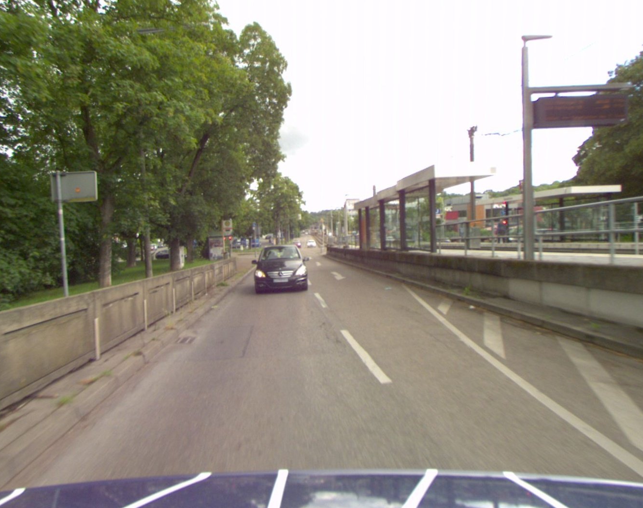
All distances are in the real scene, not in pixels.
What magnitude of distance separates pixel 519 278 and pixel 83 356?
7644 millimetres

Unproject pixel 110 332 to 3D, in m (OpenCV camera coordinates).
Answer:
(-3.06, 1.13, 6.10)

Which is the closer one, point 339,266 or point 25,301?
point 25,301

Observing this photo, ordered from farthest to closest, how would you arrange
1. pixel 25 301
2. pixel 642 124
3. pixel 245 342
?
pixel 642 124, pixel 25 301, pixel 245 342

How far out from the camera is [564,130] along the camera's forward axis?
8531 mm

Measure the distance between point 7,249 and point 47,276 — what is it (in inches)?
51.9

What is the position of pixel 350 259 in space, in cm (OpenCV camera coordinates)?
(188, 40, 3117)

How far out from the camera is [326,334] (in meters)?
8.36

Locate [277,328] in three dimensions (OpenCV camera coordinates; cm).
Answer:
(-96, 156, 919)

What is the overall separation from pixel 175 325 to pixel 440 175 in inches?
339

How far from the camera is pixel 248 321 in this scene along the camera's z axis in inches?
389

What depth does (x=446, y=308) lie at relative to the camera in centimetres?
1052

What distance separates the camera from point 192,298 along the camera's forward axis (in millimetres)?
11710

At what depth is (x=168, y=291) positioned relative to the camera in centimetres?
934

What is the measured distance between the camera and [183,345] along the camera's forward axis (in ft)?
25.4

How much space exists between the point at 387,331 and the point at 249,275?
16847mm

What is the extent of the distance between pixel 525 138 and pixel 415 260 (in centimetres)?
723

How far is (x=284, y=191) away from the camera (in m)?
79.1

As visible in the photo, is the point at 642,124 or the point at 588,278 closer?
the point at 588,278

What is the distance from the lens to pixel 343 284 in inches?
692

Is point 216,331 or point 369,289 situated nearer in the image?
point 216,331

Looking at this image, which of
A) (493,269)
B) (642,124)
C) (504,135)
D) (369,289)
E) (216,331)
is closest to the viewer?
(216,331)

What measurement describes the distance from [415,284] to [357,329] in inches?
267
